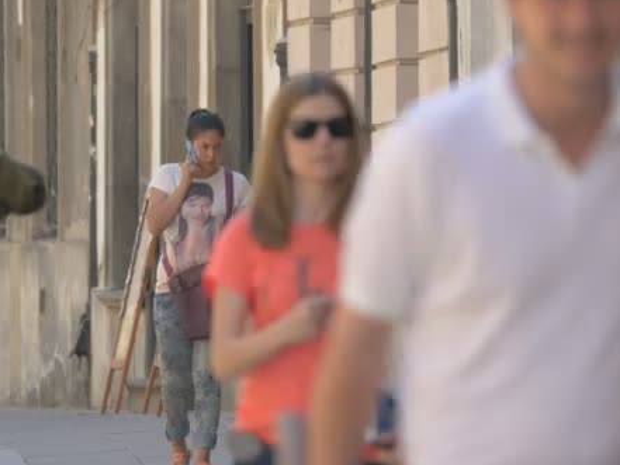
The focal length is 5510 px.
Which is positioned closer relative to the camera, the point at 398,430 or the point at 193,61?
the point at 398,430

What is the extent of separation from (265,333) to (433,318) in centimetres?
320

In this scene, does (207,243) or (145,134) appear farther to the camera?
(145,134)

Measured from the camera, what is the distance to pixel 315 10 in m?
35.9

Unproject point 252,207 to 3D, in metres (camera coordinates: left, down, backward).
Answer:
(0.11, -0.05, -10.95)

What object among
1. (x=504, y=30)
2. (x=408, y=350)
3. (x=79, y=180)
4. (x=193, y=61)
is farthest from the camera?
(x=79, y=180)

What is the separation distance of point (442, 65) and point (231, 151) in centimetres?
889

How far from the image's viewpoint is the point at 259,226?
35.7ft

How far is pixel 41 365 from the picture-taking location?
49845mm

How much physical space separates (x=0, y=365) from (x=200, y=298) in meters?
29.3

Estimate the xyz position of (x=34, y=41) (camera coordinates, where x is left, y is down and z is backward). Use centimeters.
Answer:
(259, -180, -5175)

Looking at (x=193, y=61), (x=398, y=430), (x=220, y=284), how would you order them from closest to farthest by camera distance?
(x=398, y=430) → (x=220, y=284) → (x=193, y=61)

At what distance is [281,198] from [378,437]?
1.19 m

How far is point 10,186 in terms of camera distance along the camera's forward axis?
16.3 metres

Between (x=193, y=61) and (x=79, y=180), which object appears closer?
(x=193, y=61)

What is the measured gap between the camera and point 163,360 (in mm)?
23453

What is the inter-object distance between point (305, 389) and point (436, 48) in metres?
20.7

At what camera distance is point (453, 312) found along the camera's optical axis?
7.25m

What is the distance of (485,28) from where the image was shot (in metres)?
29.9

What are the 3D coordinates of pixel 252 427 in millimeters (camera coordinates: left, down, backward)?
(114, 388, -10922)

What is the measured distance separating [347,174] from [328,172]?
0.31 ft

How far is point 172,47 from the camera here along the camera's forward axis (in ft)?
141

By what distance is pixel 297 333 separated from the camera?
10383 millimetres
